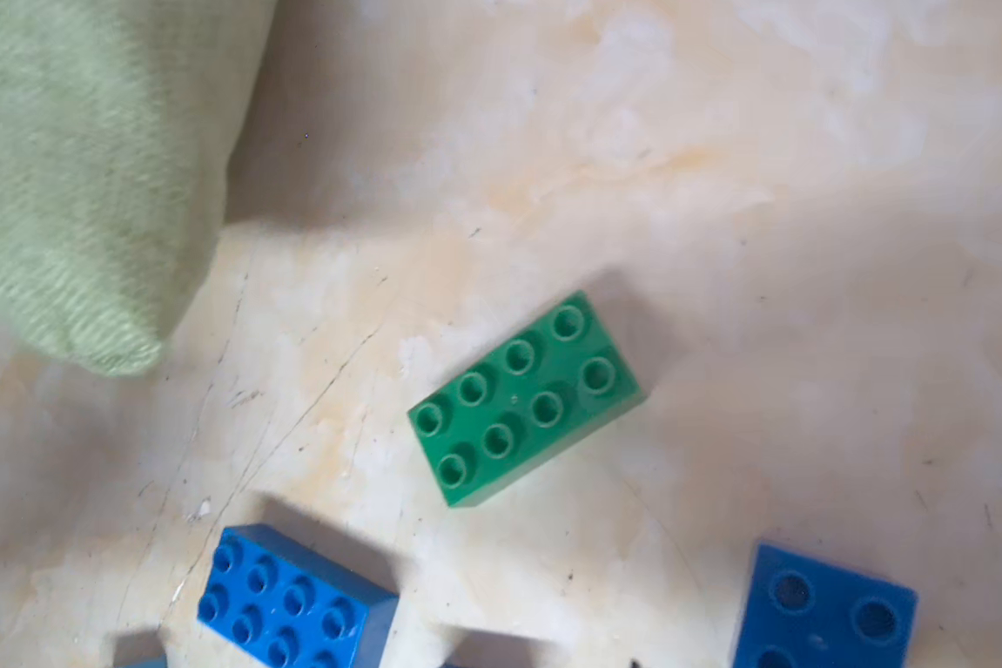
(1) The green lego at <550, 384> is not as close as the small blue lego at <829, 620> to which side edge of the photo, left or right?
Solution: right
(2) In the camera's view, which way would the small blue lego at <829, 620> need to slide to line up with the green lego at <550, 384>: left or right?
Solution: left
